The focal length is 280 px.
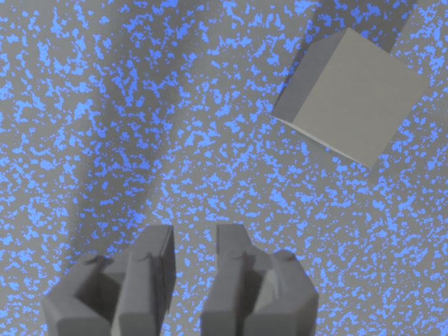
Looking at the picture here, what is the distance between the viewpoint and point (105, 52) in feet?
0.64

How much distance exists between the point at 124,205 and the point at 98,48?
0.12 meters

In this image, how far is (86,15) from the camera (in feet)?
0.62

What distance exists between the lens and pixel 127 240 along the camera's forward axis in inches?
9.27

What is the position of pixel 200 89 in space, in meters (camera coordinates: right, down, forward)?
(-0.017, -0.057, 0.207)

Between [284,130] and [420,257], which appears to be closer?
[284,130]

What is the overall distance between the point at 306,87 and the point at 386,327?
25.6 cm

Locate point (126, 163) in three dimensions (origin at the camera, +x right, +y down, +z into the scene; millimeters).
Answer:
(-75, -4, 218)

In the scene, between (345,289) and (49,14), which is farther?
(345,289)

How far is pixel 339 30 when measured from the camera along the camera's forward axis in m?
0.20

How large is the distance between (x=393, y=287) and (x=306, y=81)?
0.714 feet

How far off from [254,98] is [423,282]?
0.23 m

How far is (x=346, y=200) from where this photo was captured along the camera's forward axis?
0.24 m

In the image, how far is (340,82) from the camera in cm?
15.5

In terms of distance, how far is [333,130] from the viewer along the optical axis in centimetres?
16.2

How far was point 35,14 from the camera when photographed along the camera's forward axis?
18.8 cm

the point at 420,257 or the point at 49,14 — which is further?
the point at 420,257

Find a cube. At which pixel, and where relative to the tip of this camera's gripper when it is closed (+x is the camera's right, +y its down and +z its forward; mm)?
(349, 96), offset (82, -74, 44)
